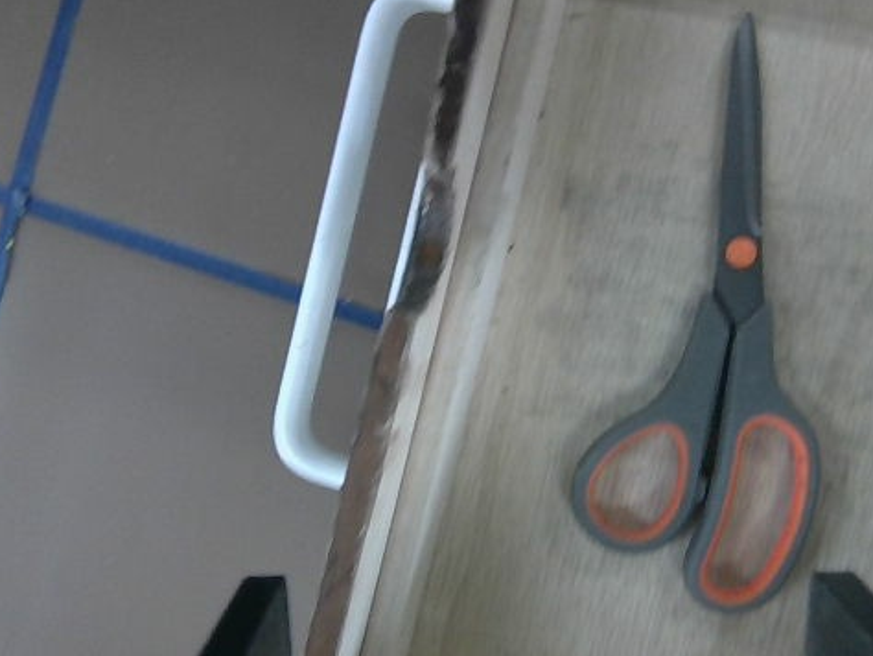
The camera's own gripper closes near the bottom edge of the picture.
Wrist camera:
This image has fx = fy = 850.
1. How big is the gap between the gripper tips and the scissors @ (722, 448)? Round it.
14 cm
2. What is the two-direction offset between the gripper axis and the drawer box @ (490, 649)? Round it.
1 cm left, 6 cm down
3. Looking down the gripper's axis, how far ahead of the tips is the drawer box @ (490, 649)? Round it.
13 cm
